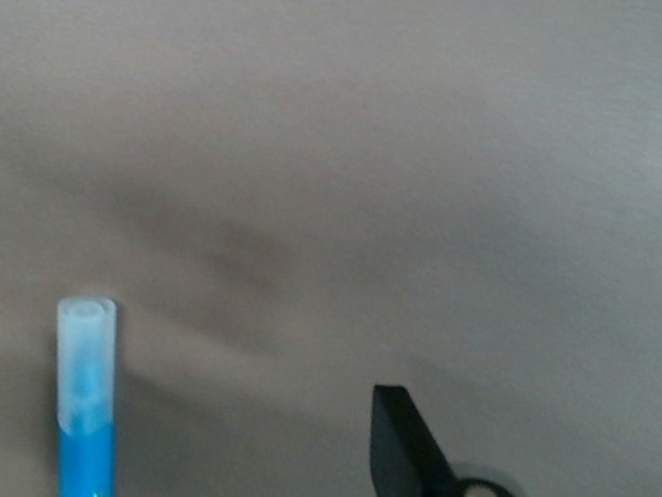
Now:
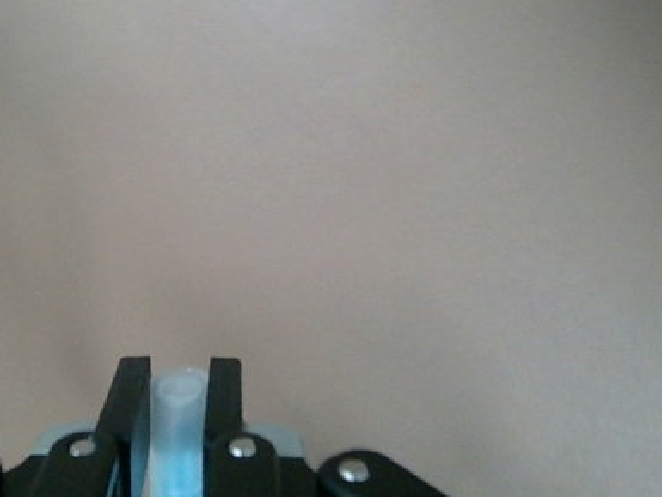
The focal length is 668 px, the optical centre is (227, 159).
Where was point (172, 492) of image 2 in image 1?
moved
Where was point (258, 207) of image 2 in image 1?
[415, 119]
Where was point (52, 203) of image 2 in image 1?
[34, 261]
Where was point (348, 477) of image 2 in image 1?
on the gripper
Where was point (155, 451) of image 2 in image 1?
moved
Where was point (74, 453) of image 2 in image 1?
on the gripper
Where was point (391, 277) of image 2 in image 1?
out of view
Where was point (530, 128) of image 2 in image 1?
out of view
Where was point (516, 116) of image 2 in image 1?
out of view
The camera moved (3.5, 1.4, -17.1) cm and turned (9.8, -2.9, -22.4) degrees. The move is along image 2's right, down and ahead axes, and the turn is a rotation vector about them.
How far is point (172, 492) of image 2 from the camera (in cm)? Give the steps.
Match in image 1: it moved, so can't triangulate
Depth ≈ 14.6 cm
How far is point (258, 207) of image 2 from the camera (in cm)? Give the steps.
Match in image 1: (415, 119)
Lens distortion: small
With the camera's turn undone = (415, 119) rotated by (-9.8, 2.9, 22.4) degrees = (433, 315)
Parallax in x = 433 - 258 = 175 px
Pixels from centre = 433 - 227 = 206 px
Depth = (focal length × move right - pixels from centre × move ahead) / parallax = (668 × 3.5 - 206 × (-17.1)) / 175 = (2338 - (-3522.6)) / 175 = 5860.6 / 175 = 33.5 cm
